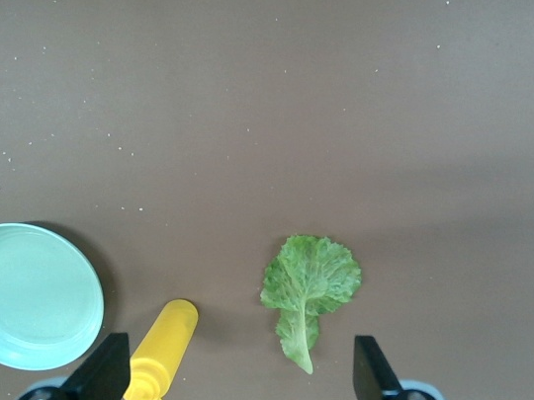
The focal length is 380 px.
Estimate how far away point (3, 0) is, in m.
0.423
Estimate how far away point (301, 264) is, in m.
0.460
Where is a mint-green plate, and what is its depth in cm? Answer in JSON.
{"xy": [21, 291], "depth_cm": 49.1}
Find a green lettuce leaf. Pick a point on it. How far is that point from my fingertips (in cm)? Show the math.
Where the fingertips would meet: pixel (245, 344), depth ≈ 16.4 cm
Green lettuce leaf: pixel (307, 284), depth ≈ 46.5 cm
Forward = object depth − fingertip depth = 46.5 − 16.4 = 30.1 cm
Right of the fingertips ≈ 5.5 cm
Down from the fingertips ≈ 3.7 cm
Distance = √(forward² + right² + down²) = √(30.1² + 5.5² + 3.7²) = 30.8 cm
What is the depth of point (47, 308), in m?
0.495
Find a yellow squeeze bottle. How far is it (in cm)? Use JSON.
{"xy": [161, 350], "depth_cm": 38.0}
